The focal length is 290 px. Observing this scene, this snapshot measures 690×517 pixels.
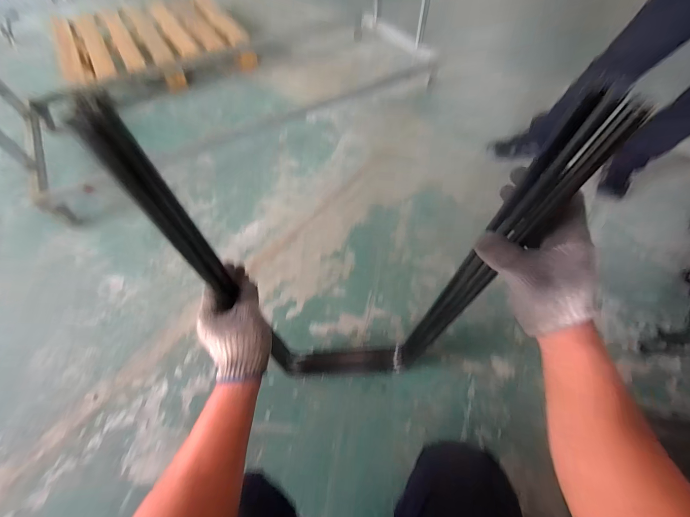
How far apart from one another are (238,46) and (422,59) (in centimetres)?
107.3

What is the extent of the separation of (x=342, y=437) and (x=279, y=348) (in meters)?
0.29

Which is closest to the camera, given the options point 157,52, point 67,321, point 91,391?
point 91,391

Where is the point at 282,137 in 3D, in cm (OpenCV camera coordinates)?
(-30.9, -59.8, 144.2)

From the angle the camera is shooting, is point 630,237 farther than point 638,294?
Yes

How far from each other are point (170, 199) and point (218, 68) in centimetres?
187.9

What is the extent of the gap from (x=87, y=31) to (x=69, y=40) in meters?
0.14

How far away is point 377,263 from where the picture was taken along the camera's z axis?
42.12 inches

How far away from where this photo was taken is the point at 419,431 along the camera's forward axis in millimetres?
778

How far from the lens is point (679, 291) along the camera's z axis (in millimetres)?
997

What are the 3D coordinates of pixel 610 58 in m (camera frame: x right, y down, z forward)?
(0.922, -0.696, 1.019)

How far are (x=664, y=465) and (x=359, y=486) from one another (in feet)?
2.09

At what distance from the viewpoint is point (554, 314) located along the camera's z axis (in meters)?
0.27

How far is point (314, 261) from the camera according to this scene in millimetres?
1093

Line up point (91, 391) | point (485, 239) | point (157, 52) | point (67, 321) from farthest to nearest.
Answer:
point (157, 52)
point (67, 321)
point (91, 391)
point (485, 239)

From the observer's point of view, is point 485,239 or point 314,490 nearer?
point 485,239

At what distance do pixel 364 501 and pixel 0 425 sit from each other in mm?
1008

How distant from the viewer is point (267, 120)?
4.899 ft

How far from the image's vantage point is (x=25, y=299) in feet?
3.32

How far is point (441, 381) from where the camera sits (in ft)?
2.77

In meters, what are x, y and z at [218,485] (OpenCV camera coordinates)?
(-0.143, 0.256, 0.331)

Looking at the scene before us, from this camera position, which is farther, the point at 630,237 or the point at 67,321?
the point at 630,237

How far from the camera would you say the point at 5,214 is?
4.094 feet
